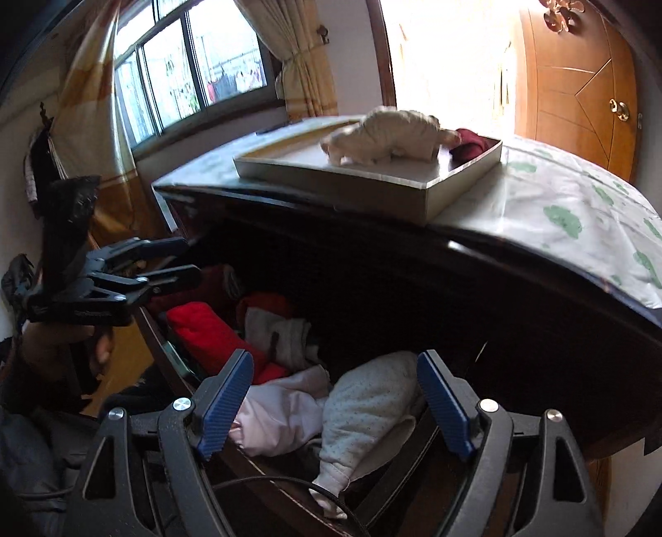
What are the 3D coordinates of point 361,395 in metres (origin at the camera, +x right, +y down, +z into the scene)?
(0.021, 0.085, 0.182)

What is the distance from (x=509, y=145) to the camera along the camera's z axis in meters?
0.349

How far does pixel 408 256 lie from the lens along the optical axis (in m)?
0.176

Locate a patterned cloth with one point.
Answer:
[579,215]

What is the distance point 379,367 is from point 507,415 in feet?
0.492

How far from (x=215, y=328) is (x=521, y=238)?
0.293m

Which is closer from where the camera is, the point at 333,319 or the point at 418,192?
the point at 418,192

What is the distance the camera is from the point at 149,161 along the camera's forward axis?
1.435m

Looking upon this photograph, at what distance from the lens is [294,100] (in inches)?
39.02

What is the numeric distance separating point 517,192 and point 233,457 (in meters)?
0.352

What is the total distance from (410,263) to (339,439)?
0.139 m

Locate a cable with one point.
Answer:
[287, 478]

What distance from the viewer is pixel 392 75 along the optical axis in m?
0.901

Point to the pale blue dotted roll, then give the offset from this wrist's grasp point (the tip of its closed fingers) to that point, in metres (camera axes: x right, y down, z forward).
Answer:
(368,408), offset (0.024, 0.056, 0.043)

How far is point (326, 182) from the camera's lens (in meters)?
0.210

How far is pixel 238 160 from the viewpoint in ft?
0.978

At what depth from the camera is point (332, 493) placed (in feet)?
0.440

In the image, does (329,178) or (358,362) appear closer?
(329,178)

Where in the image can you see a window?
[190, 70]

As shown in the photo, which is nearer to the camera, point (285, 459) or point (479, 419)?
point (479, 419)

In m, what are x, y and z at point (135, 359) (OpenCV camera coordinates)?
(-1.088, 0.409, 1.031)
